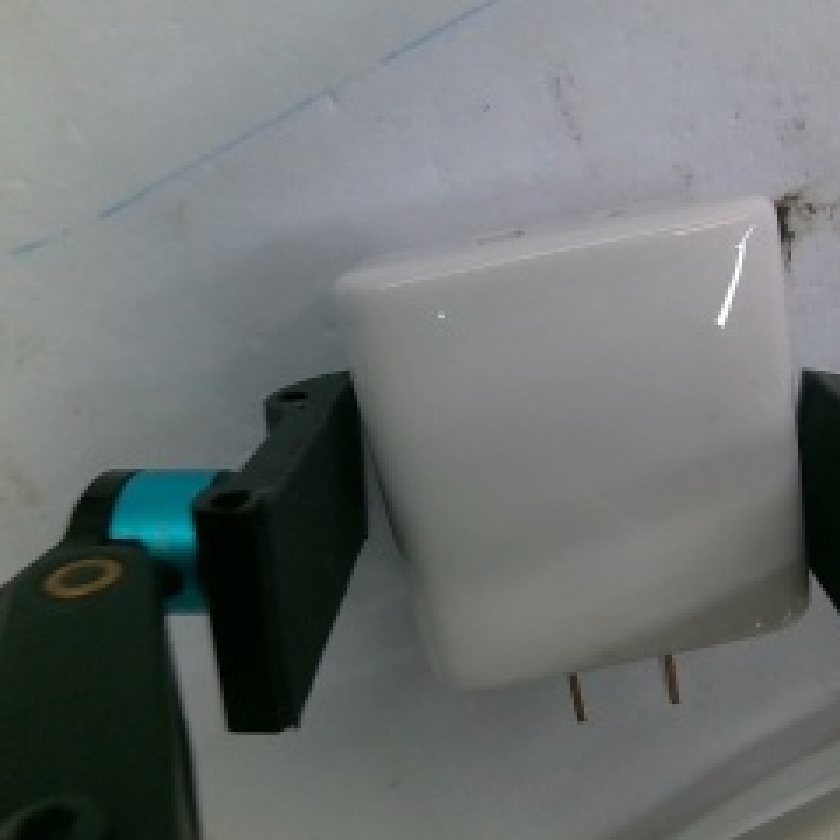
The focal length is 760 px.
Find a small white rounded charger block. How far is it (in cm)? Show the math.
Pixel: (568, 351)
Edge pixels: (384, 484), (792, 402)
Apparent size = sqrt((792 - 384)**2 + (484 - 402)**2) = 416 px
Real size ~ 4.4 cm
Distance from the camera = focal length * real size / apparent size = 760 * 4.4 / 416 = 8.0 cm
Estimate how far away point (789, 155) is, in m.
0.099
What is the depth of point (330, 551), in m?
0.081
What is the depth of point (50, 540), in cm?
10.7
